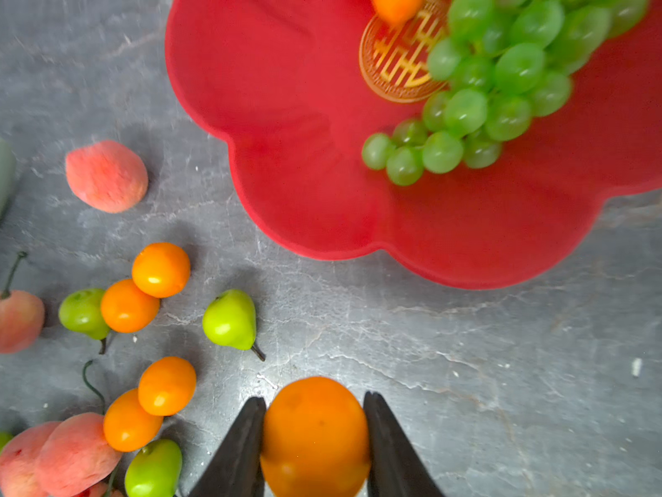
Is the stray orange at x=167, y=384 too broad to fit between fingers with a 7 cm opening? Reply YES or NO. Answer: NO
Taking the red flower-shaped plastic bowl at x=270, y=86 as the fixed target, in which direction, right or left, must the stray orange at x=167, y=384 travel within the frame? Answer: Right
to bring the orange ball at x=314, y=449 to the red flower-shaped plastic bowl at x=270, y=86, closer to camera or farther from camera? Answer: Farther
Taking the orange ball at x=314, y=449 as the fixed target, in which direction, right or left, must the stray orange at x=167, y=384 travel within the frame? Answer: Right
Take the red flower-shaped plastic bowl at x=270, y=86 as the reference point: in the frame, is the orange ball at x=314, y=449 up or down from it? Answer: Down
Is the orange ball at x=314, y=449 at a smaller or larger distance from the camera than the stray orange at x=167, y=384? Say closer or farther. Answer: Closer
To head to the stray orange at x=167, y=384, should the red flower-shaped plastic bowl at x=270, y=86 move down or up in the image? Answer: Down
